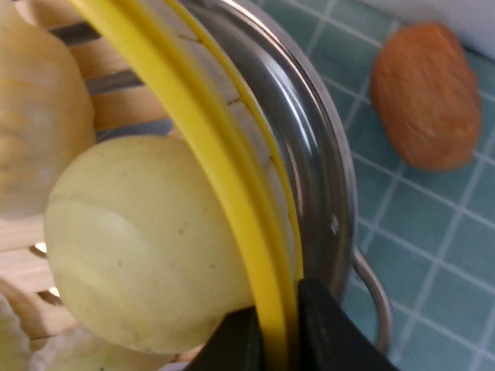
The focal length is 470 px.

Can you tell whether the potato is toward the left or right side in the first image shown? right
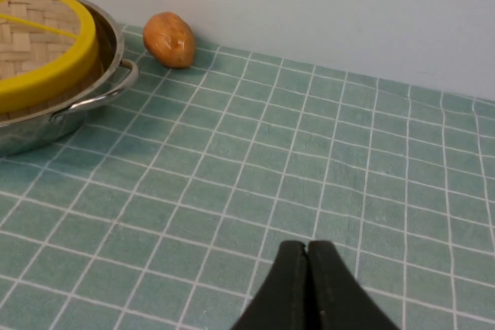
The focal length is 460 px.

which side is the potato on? left
